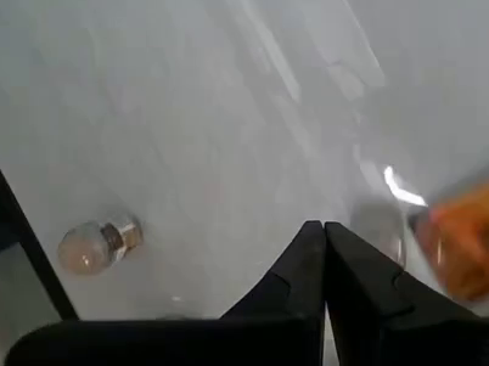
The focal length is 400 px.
<question>Along the gripper's own up/down axis, how far is the grey-brown-lidded jar near x=94, y=242 from the gripper's pointing line?
a: 10.2 cm up b: 10.2 cm down</question>
<answer>b</answer>
<question>Along the approach direction, how far is the grey-brown-lidded jar near x=94, y=242 past the fingertips?
a: 16.6 cm b: 8.6 cm</question>
<answer>a</answer>
<question>Is the grey-brown-lidded jar near x=94, y=242 positioned to the left or right of the gripper in this frame?
a: left b: right</question>
<answer>a</answer>
